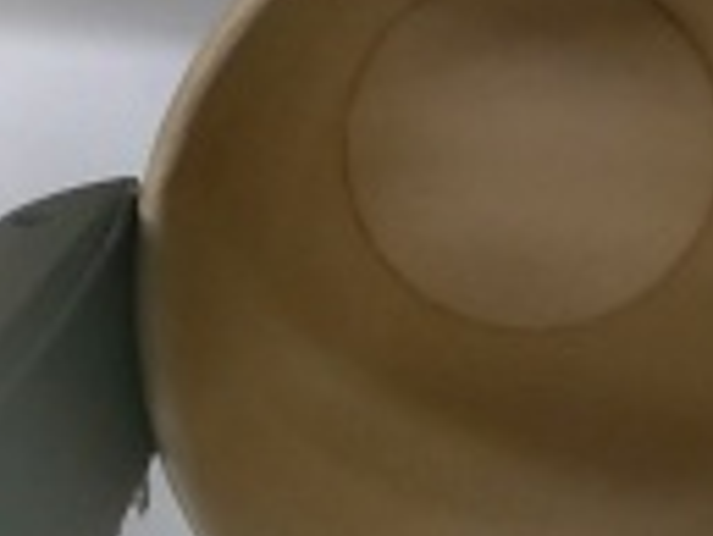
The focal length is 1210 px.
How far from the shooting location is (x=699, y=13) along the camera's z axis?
0.454ft

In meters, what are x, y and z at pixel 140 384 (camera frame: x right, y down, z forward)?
(-0.016, 0.009, 0.094)

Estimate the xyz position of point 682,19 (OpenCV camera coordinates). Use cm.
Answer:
(4.2, -3.2, 14.9)

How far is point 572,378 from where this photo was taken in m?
0.15

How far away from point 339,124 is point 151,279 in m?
0.07

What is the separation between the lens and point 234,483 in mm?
97

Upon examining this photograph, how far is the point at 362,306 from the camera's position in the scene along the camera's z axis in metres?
0.16

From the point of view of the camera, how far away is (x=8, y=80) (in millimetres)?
226

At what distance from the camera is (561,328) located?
0.17 metres

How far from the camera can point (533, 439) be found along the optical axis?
0.14 meters

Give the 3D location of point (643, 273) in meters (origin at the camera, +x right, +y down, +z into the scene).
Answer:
(0.040, 0.001, 0.163)

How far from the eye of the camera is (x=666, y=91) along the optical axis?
0.16 metres

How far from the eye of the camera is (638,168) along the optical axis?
0.524 feet

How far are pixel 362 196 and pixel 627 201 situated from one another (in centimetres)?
3.6

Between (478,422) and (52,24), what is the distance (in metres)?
0.12
